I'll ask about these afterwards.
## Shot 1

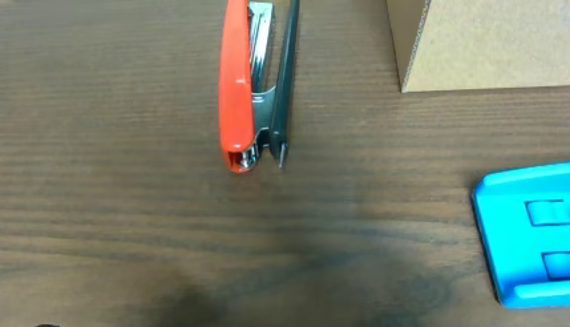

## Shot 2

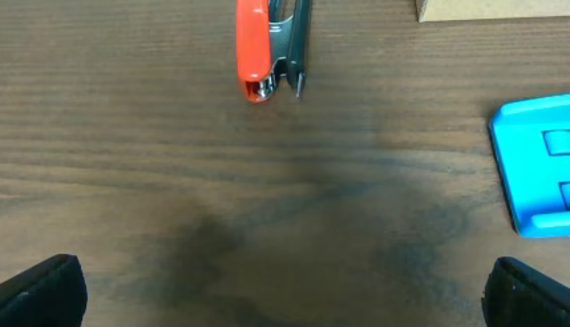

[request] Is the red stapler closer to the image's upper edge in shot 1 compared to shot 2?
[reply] no
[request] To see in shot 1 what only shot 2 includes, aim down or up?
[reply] down
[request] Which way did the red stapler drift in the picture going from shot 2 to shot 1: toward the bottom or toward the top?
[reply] toward the bottom
